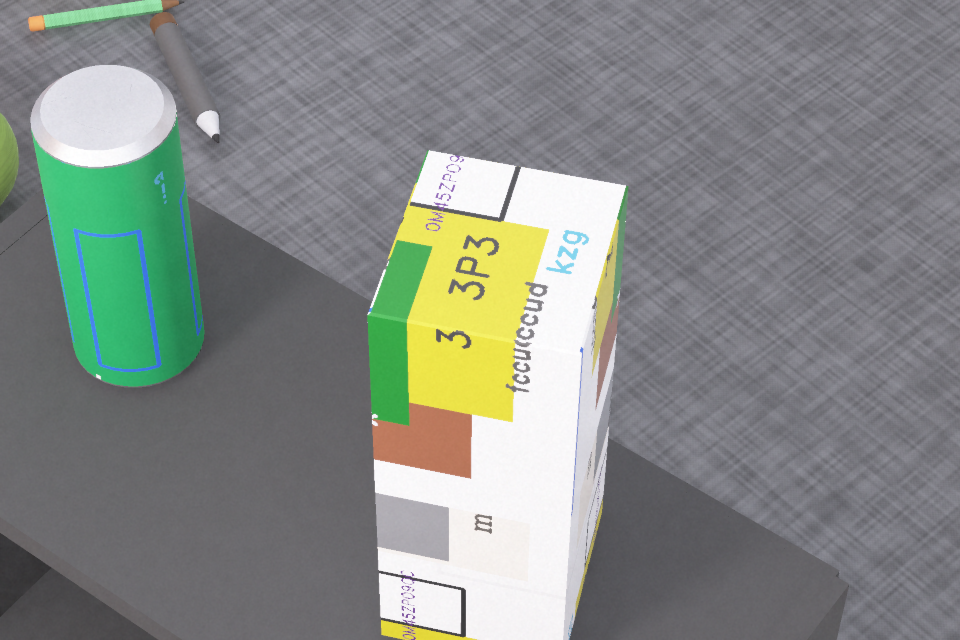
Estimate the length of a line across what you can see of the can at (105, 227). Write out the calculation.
Physical size ≈ 5.2 cm
Edges: (52, 234), (189, 217)
Size in the image = √((189 − 52)² + (234 − 217)²) = 138 px
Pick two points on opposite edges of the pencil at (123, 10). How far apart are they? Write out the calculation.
Physical size ≈ 9.4 cm
Edges: (29, 24), (184, 1)
Size in the image = √((184 − 29)² + (24 − 1)²) = 157 px
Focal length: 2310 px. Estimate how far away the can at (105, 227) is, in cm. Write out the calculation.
Distance = focal length × physical size ÷ size in the image = 2310 × 5.2 ÷ 138 = 87.0 cm
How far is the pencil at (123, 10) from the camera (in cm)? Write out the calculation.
Distance = focal length × physical size ÷ size in the image = 2310 × 9.4 ÷ 157 = 138.3 cm
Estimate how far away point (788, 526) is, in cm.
117.1
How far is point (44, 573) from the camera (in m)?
1.133
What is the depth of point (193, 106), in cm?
134.7
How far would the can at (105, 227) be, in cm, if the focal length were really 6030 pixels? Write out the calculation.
Distance = focal length × physical size ÷ size in the image = 6030 × 5.2 ÷ 138 = 227.2 cm
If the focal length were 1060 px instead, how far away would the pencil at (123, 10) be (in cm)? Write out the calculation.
Distance = focal length × physical size ÷ size in the image = 1060 × 9.4 ÷ 157 = 63.5 cm
